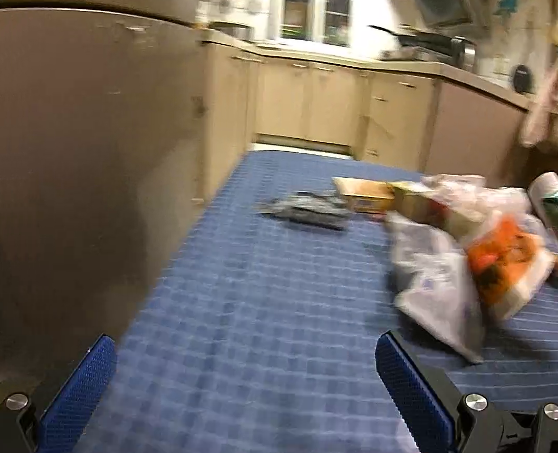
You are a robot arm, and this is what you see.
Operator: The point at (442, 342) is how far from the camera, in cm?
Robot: 20.9
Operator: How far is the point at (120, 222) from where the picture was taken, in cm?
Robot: 46.5
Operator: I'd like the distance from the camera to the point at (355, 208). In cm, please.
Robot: 38.0
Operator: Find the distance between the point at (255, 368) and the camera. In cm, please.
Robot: 18.0
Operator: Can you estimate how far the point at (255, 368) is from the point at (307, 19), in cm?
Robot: 311.9
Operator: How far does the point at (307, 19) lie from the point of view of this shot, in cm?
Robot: 253.5
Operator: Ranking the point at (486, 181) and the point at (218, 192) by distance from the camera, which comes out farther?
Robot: point at (486, 181)
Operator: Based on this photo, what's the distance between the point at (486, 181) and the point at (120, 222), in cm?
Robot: 129.6
